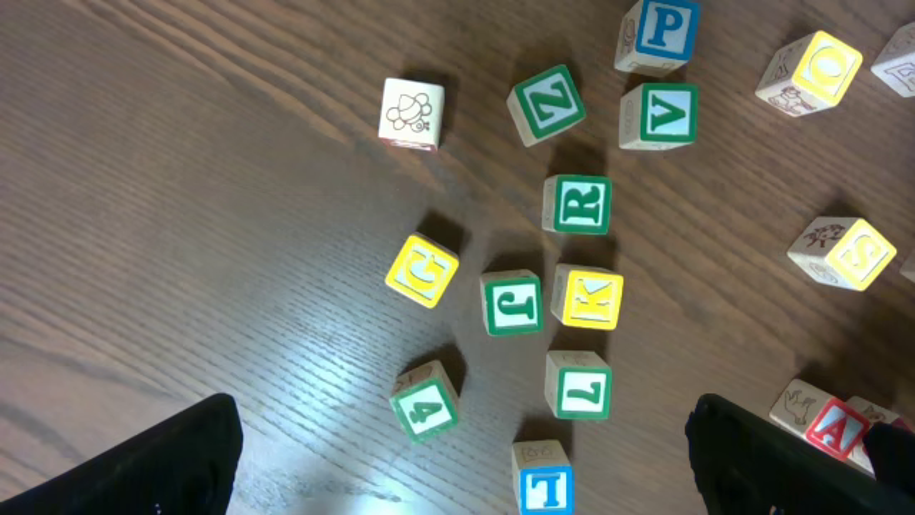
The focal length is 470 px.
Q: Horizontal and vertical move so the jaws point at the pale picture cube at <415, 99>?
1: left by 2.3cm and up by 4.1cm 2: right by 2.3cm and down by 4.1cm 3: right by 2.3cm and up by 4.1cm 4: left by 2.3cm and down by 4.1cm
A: 1: left by 2.3cm and up by 4.1cm
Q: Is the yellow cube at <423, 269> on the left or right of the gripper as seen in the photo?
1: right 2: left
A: 2: left
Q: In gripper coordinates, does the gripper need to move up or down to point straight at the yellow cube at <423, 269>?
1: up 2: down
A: 2: down
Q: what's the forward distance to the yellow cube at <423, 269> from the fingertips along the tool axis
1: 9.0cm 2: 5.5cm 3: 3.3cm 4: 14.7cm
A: 4: 14.7cm
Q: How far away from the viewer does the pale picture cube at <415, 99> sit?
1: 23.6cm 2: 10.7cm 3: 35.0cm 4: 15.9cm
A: 1: 23.6cm
